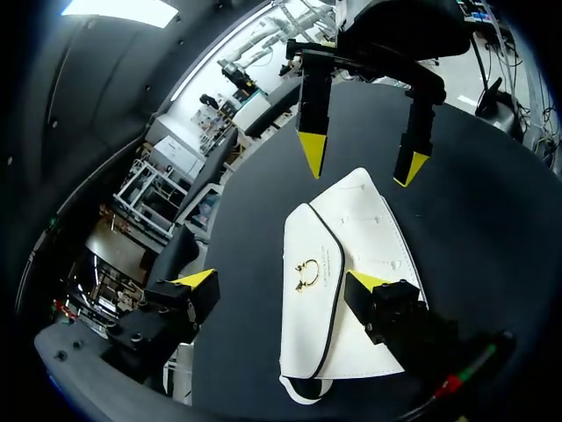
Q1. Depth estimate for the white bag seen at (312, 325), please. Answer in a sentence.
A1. In this image, the depth of the white bag seen at (312, 325) is roughly 5.1in.

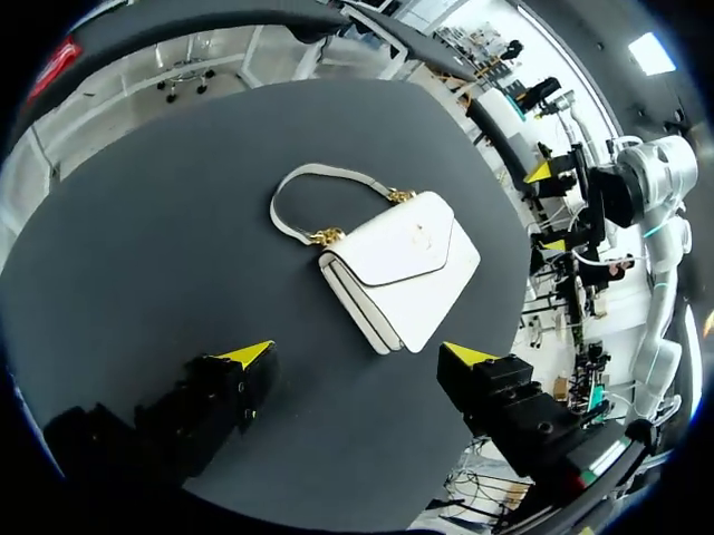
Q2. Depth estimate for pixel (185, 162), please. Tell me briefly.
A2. In this image, the depth of pixel (185, 162) is roughly 8.0in.

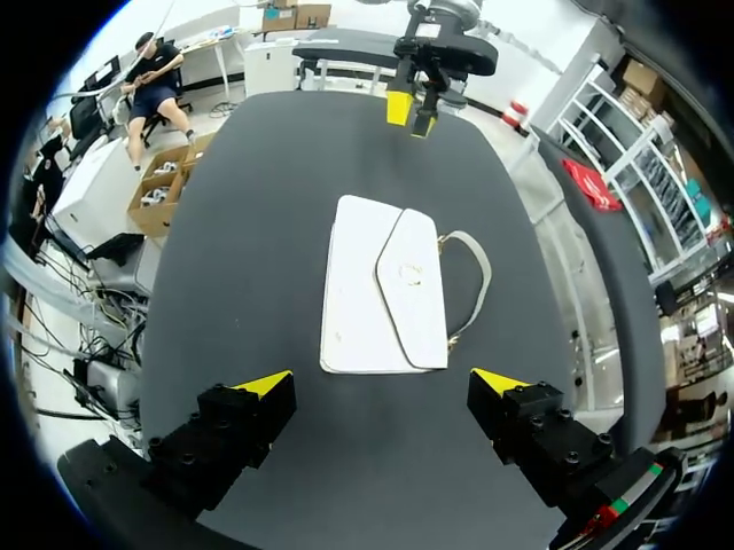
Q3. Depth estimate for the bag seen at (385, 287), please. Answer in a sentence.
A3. In this image, the depth of the bag seen at (385, 287) is roughly 9.6in.

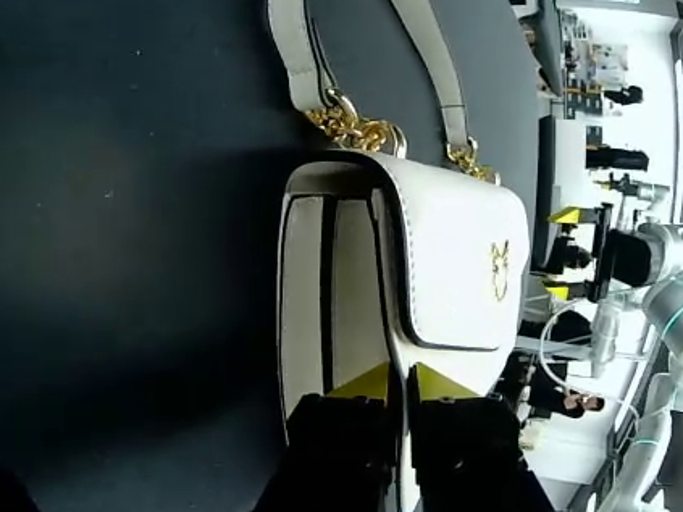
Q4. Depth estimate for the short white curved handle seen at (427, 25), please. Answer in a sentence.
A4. In this image, the depth of the short white curved handle seen at (427, 25) is roughly 6.4in.

